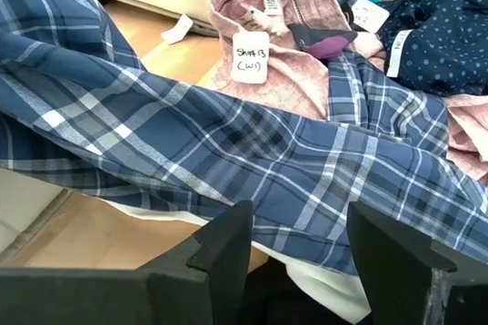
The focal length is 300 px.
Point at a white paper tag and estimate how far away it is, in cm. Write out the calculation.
Location: (249, 70)
Endpoints: (248, 82), (251, 31)
Apparent size = sqrt((251 - 248)^2 + (82 - 31)^2) = 51 px
Real size ≈ 4.6 cm
Distance from the camera = focal length * real size / apparent size = 300 * 4.6 / 51 = 27.1 cm
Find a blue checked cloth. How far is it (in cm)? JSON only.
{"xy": [124, 134], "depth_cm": 12.5}
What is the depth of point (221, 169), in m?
0.138
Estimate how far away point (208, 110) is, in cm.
13.6
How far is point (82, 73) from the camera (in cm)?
11.6
